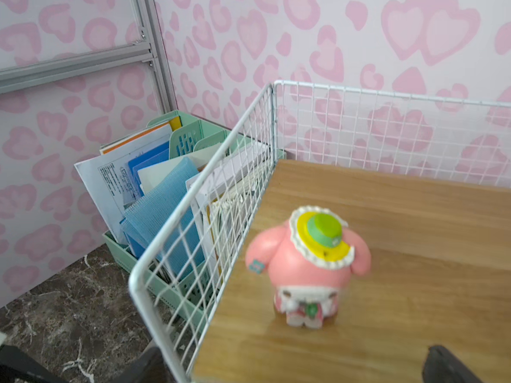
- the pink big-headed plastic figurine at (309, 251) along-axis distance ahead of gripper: 1.4 inches.
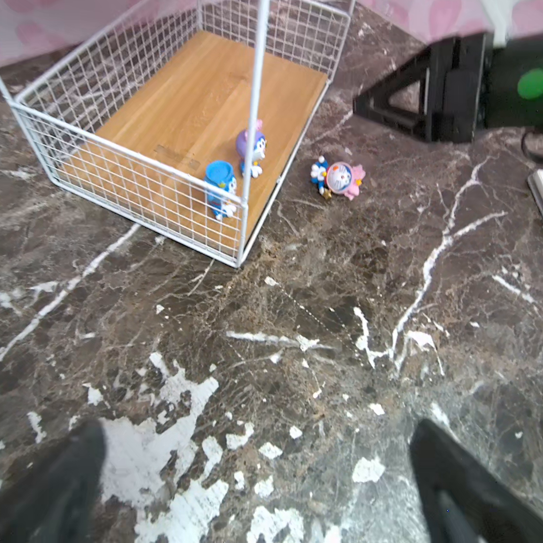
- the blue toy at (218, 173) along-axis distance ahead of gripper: 8.0 inches.
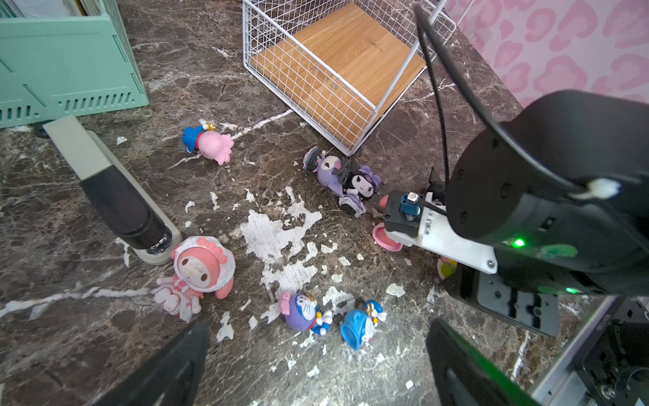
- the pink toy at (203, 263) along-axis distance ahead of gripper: 3.2 inches.
